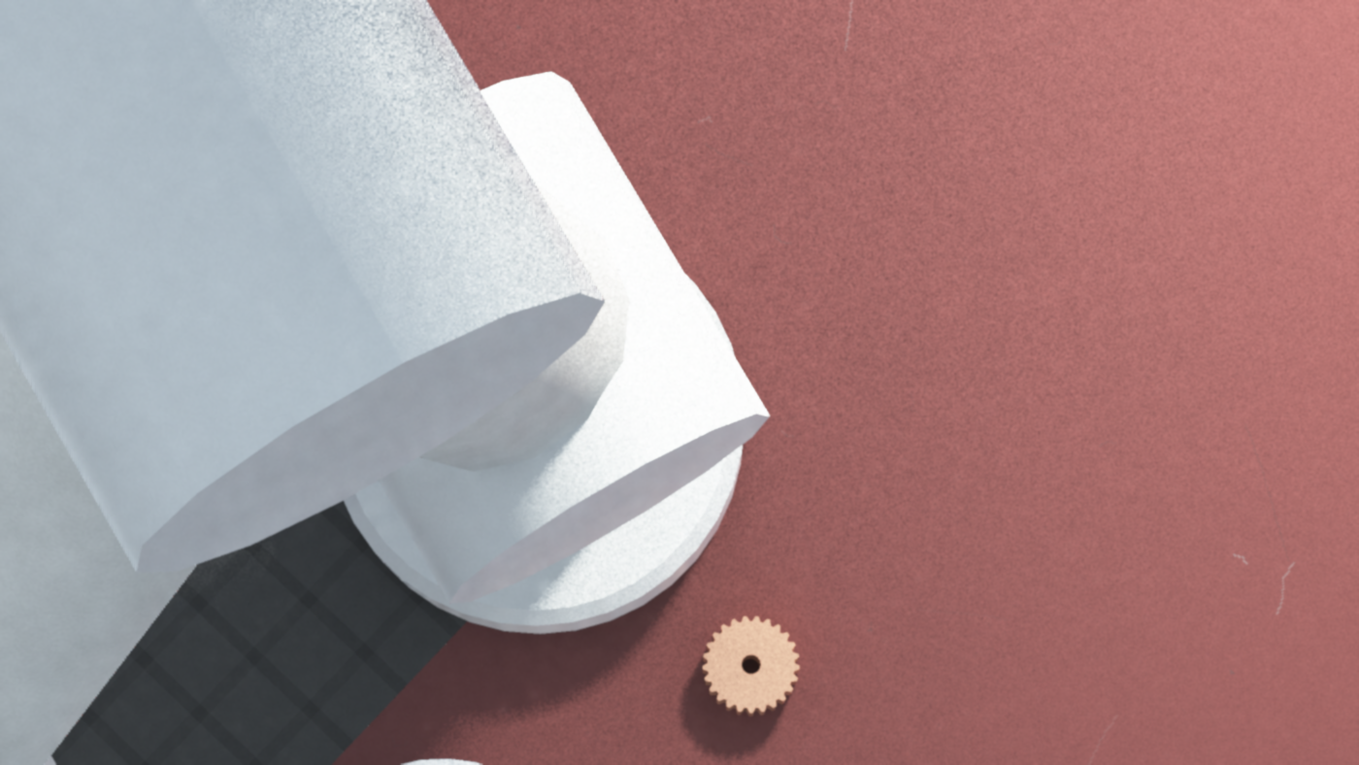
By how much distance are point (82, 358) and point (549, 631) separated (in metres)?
0.457

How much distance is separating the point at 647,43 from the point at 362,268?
0.505 m

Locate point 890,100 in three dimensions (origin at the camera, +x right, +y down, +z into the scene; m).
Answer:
(0.064, -0.085, 1.042)

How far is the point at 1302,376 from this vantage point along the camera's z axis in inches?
40.50

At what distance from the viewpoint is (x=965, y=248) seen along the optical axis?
1035 mm

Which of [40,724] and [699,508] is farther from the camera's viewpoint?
[699,508]

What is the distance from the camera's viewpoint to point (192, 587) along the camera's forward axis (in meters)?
1.021

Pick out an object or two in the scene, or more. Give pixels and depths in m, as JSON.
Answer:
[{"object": "gear", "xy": [755, 648], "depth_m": 1.001}]

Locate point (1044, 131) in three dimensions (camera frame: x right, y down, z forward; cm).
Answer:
(11.0, -7.5, 104.1)

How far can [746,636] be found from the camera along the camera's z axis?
1002 millimetres

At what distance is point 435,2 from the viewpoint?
1048 millimetres

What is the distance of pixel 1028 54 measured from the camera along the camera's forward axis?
3.427 ft

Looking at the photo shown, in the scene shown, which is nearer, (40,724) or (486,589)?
(40,724)

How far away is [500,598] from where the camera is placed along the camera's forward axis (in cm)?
98.4

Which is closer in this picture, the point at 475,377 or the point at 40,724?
the point at 475,377

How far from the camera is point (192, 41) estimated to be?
0.555 m

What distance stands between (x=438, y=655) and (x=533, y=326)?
17.72 inches

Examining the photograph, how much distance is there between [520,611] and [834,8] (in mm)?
210
